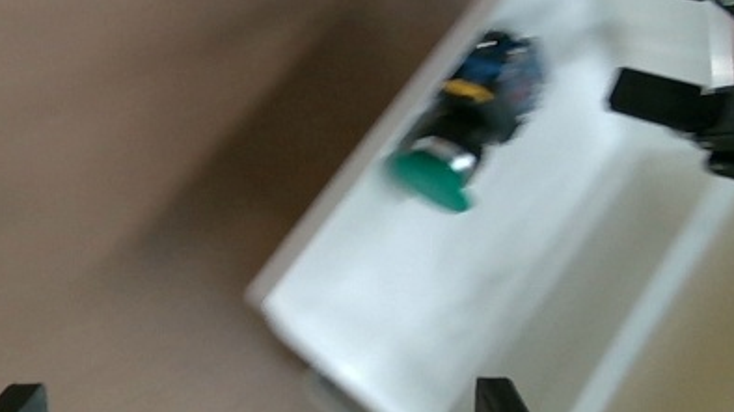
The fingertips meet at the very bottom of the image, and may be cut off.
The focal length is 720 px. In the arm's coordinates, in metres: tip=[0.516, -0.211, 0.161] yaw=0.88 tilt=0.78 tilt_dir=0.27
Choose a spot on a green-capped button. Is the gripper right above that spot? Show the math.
Green-capped button: at (464, 144)
Spot straight below the gripper: (8, 127)
Error right in the image ≈ 0.179 m
Error up in the image ≈ -0.041 m
Image right, in the arm's axes = (cos(yaw), sin(yaw)) = (cos(0.88), sin(0.88)) = (0.637, 0.771)
Image up, in the arm's axes = (-sin(yaw), cos(yaw)) = (-0.771, 0.637)
Move = error right × image right + error up × image up = 0.179 × (0.637, 0.771) + (-0.041) × (-0.771, 0.637) = (0.146, 0.112) m
New position = tip + move = (0.516, -0.211) + (0.146, 0.112) = (0.662, -0.099) m
Distance to move = √(0.146² + 0.112²) = 0.184 m
Lined up (within 0.02 m)? 0.184 ≥ 0.02, so no
